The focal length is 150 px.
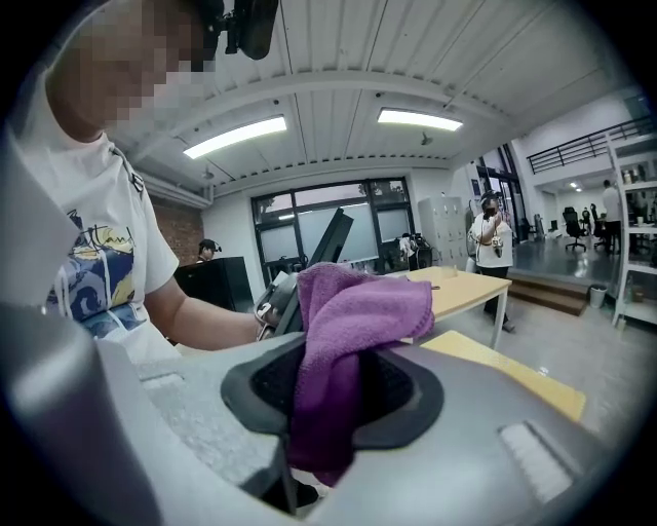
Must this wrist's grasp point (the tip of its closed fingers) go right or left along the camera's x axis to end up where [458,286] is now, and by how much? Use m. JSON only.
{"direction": "right", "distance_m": 0.946}

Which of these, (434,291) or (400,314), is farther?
(434,291)

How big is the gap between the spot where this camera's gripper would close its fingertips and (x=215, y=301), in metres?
0.961

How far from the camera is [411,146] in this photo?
239.3cm

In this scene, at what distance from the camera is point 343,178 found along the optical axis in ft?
9.925

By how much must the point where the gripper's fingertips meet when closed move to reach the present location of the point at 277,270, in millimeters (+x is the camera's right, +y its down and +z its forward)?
(-1202, 181, 3118)

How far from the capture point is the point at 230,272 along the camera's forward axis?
2.772 feet

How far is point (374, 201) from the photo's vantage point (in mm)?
3225

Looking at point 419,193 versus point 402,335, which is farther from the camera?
point 419,193

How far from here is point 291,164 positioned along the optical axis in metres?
2.628

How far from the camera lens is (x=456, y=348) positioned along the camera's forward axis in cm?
46.0

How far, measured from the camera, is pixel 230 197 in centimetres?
275.7

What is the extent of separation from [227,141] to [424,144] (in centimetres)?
250.9

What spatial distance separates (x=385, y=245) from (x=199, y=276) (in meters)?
3.226

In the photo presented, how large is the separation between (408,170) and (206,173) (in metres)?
3.673

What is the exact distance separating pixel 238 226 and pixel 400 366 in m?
3.457

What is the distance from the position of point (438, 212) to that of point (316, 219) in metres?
2.471

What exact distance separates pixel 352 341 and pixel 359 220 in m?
3.337

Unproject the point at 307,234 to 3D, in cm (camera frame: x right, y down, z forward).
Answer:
(-55.4, -52.5, 319.9)

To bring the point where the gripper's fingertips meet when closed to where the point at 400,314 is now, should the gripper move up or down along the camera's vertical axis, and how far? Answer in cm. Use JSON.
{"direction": "up", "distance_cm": 2.1}

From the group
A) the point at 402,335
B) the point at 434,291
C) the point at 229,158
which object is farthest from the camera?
the point at 229,158

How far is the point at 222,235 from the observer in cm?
279.4

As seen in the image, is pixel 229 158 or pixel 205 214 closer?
pixel 229 158

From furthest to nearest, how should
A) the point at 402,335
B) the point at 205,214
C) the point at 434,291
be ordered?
1. the point at 205,214
2. the point at 434,291
3. the point at 402,335

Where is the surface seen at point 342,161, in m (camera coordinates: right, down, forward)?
(0.163, -1.913, 2.743)

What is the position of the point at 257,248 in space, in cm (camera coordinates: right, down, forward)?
(-161.3, -24.6, 306.7)

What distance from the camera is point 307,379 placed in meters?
0.075
